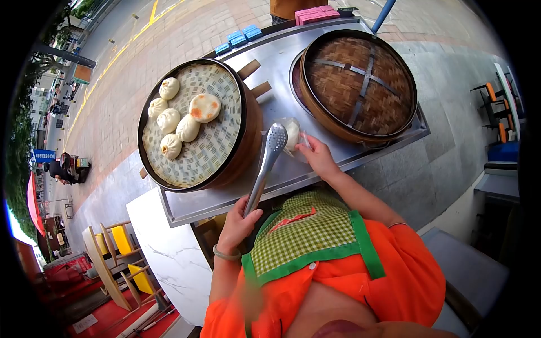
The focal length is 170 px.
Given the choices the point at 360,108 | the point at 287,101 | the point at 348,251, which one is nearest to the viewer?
the point at 348,251

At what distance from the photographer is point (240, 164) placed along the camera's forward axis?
52.8 cm

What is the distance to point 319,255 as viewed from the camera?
22.8 cm

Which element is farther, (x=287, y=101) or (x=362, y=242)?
(x=287, y=101)

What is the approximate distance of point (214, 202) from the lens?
0.679 meters

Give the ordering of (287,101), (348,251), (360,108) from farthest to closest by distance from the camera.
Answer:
(287,101) → (360,108) → (348,251)

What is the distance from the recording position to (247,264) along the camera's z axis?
0.921 feet

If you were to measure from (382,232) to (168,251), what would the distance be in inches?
44.12

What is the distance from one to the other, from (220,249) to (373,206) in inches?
14.90

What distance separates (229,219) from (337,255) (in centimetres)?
24.7

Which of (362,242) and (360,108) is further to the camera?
(360,108)

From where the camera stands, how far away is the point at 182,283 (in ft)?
2.810

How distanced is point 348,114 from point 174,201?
76.7 centimetres

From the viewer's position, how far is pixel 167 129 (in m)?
0.484

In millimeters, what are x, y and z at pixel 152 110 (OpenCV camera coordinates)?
(-403, -204, 481)

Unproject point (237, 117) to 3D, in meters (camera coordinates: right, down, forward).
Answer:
(-0.087, -0.144, 0.463)

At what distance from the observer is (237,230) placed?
0.364 metres

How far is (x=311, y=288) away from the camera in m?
0.191

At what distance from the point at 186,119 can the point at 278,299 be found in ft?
1.599

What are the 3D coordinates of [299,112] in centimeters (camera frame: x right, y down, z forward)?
(11.3, -20.5, 59.6)

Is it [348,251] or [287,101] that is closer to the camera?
[348,251]

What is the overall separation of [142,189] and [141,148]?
5.456 ft

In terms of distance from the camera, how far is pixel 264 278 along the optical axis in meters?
0.231
